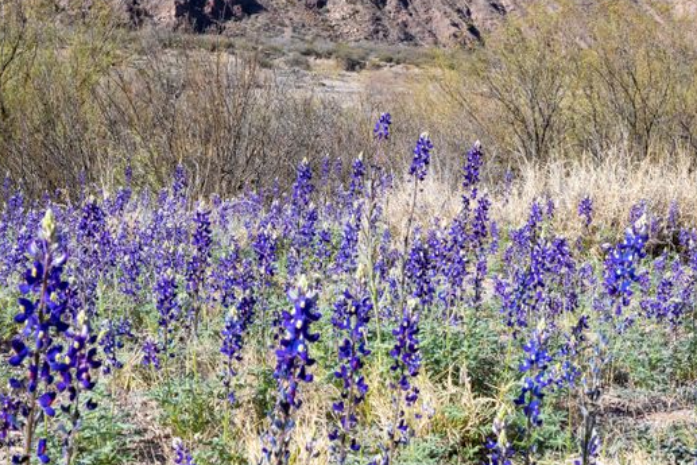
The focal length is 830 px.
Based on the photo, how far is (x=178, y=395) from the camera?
15.2 ft

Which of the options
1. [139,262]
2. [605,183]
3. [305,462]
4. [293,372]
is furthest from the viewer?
[605,183]

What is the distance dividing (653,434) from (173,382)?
253 centimetres

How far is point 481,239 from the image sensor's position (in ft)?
20.9

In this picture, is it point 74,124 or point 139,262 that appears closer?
point 139,262

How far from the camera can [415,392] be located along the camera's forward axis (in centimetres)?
326

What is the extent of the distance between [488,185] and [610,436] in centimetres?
862

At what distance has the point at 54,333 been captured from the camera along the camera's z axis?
1.80 m

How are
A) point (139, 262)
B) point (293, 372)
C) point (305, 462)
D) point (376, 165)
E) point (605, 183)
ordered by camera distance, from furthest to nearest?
1. point (376, 165)
2. point (605, 183)
3. point (139, 262)
4. point (305, 462)
5. point (293, 372)

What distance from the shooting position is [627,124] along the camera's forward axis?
1536 centimetres

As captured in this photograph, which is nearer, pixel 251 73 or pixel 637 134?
pixel 251 73

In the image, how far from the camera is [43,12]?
1269 cm

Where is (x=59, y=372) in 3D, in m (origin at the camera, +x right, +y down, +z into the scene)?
(-0.64, 0.31, 1.79)

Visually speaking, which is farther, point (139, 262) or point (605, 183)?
point (605, 183)

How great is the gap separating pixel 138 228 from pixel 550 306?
382cm

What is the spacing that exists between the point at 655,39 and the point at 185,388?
13132mm

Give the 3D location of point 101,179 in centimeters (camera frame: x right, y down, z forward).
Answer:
(-295, -63, 962)

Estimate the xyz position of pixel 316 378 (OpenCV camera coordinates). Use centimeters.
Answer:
(-21, 87, 506)

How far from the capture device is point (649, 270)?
26.8 ft

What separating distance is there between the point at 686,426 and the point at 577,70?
11609 millimetres

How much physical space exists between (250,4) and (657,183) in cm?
6613

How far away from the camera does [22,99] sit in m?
11.8

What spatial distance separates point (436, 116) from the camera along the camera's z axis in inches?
687
